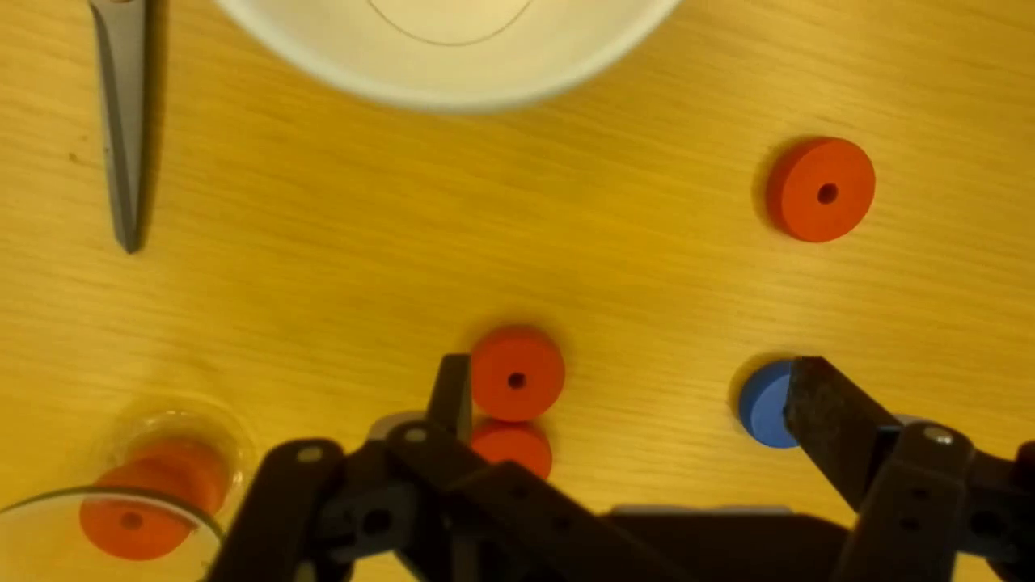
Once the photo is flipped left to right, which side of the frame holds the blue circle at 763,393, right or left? Left.
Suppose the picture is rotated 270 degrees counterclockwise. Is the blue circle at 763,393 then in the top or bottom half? Bottom.
